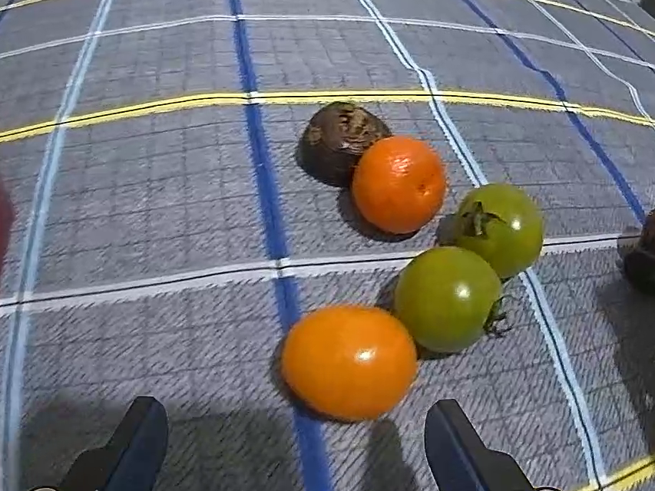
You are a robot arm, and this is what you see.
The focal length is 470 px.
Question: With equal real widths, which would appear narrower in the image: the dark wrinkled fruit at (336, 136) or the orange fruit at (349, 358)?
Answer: The dark wrinkled fruit

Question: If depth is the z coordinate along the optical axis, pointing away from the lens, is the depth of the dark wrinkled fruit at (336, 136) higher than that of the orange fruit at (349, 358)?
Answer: Yes

